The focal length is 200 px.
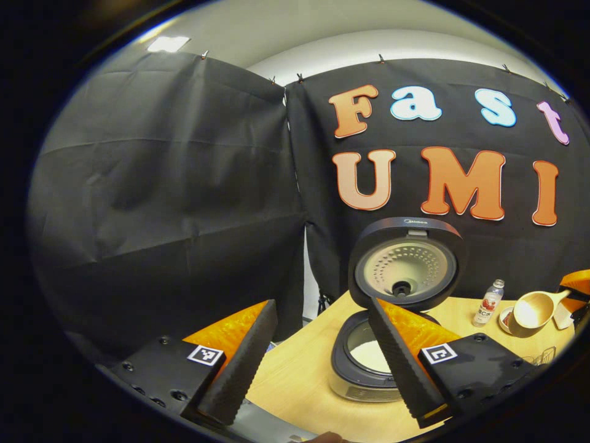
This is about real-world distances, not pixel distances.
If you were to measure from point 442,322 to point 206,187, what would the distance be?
1.048 metres

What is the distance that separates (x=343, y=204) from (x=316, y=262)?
0.502 m

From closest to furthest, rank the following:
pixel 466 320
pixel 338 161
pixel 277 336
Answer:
pixel 466 320 → pixel 338 161 → pixel 277 336

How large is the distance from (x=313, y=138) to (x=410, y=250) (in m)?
1.046

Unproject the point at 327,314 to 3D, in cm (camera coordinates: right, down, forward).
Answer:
(11.4, 40.4, 66.5)

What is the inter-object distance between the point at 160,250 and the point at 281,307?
3.008 feet

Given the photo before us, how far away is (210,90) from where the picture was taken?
0.674 metres

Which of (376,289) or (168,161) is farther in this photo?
(168,161)

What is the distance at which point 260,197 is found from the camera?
96.1 centimetres

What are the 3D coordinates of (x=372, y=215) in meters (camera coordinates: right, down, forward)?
(0.378, -0.033, 0.904)

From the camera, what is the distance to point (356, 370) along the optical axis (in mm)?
234

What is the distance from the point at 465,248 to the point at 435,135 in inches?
26.18

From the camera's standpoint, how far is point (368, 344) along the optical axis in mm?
363

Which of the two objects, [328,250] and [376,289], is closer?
[376,289]

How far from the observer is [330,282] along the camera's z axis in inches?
50.70

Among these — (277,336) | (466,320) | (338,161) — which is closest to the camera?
(466,320)

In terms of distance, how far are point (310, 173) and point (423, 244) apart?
3.200 ft

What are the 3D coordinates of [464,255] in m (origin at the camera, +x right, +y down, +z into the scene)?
(0.294, 0.068, 0.243)

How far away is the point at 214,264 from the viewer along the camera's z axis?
731 millimetres

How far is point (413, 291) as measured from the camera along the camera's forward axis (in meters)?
0.350

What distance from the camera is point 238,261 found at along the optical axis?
840 millimetres

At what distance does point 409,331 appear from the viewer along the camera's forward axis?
8.2 centimetres

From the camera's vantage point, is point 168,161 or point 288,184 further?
point 288,184
